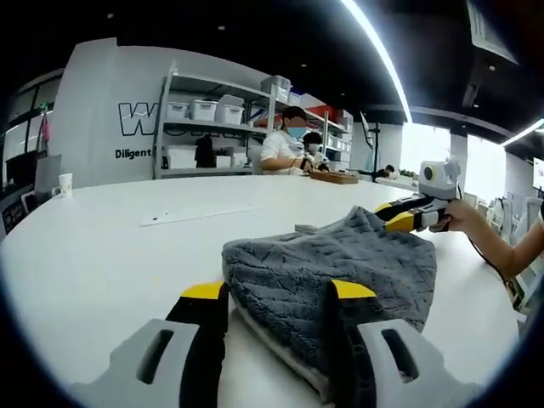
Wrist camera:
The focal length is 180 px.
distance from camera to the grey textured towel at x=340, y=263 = 14.6 centimeters
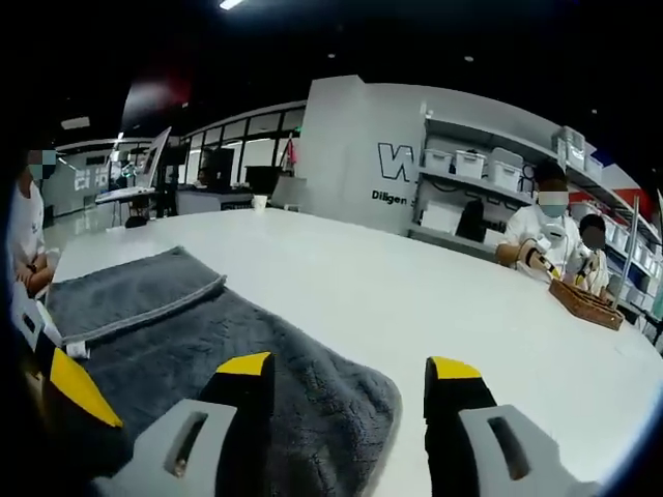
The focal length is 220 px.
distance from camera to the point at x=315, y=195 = 283.7 centimeters
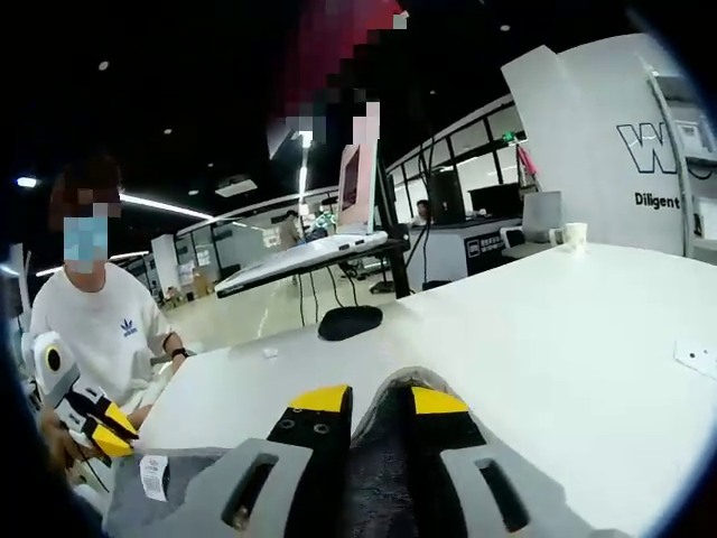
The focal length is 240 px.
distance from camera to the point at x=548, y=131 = 149.6 centimeters
